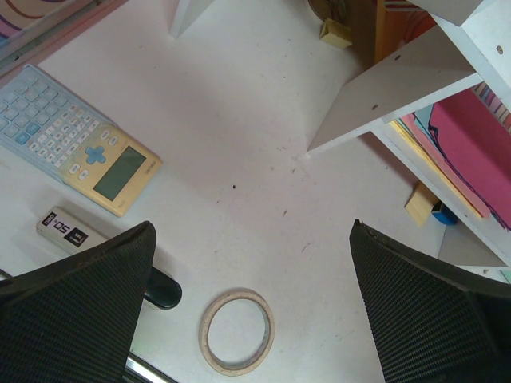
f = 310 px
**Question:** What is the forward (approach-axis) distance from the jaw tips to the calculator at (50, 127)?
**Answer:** Estimated 164 millimetres.

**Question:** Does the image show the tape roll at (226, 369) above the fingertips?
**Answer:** No.

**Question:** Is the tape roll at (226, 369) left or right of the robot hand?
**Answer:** Should be left.

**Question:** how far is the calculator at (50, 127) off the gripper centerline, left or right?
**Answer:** 200 millimetres to the left, more or less.

